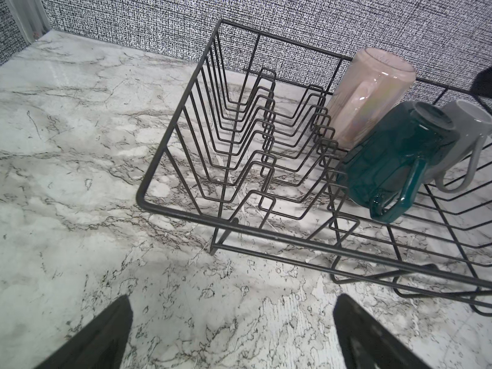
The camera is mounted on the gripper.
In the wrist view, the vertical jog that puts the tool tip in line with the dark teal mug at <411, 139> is four centimetres up.
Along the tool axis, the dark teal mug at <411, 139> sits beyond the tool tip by fifteen centimetres.
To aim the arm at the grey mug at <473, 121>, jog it thirty-two centimetres right and four centimetres up.
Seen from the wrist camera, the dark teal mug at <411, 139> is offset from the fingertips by nineteen centimetres right.
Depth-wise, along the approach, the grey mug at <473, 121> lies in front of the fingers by twenty-two centimetres.
